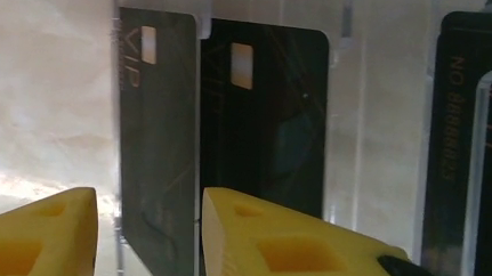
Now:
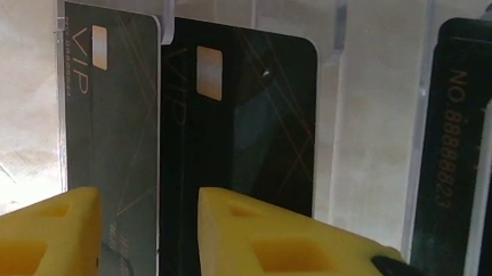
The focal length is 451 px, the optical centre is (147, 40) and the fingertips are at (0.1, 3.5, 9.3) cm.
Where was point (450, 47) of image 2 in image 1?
[449, 36]
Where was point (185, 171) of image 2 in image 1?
[222, 151]
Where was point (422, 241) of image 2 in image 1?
[432, 210]
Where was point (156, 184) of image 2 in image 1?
[195, 166]
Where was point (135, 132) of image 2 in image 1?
[178, 120]
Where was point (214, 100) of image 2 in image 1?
[245, 90]
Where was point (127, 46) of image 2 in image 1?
[172, 43]
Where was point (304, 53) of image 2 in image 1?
[319, 46]
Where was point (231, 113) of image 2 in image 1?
[260, 101]
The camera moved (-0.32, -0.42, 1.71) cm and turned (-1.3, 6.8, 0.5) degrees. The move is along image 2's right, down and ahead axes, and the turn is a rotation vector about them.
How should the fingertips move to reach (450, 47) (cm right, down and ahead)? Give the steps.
Match in image 1: (449, 36)
Lens distortion: small
With the camera's turn undone = (449, 36) rotated by (1.3, -6.8, -0.5) degrees = (377, 24)
Parallax in x = 377 - 450 = -73 px
Pixels from centre = 377 - 147 = 230 px
Depth = (focal length * move right - pixels from centre * move ahead) / parallax = (451 * (-0.32) - 230 * 1.71) / (-73) = (-144.32 - 393.3) / (-73) = -537.62 / (-73) = 7.4 cm
Right of the camera = (x - centre x) * depth / focal length = (450 - 147) * 7.4 / 451 = 5.0 cm
Down from the camera = (y - centre y) * depth / focal length = (47 - 40) * 7.4 / 451 = 0.1 cm
Offset = (right, down, depth) - fingertips = (5.0, 0.1, 7.4) - (0.1, 3.5, 9.3) = (4.9, -3.4, -1.9) cm
Between the fingers? no
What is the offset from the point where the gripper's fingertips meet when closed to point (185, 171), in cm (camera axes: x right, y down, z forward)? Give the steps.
Match in image 1: (222, 151)
Lens distortion: small
With the camera's turn undone = (222, 151) rotated by (1.3, -6.8, -0.5) degrees = (168, 138)
Parallax in y = 138 - 171 = -33 px
Pixels from centre = 138 - 40 = 98 px
Depth = (focal length * move down - pixels from centre * move ahead) / parallax = (451 * (-0.42) - 98 * 1.71) / (-33) = (-189.42 - 167.58) / (-33) = -357 / (-33) = 10.8 cm
Right of the camera = (x - centre x) * depth / focal length = (185 - 147) * 10.8 / 451 = 0.9 cm
Down from the camera = (y - centre y) * depth / focal length = (171 - 40) * 10.8 / 451 = 3.1 cm
Offset = (right, down, depth) - fingertips = (0.9, 3.1, 10.8) - (0.1, 3.5, 9.3) = (0.8, -0.4, 1.5) cm
Between the fingers? maybe
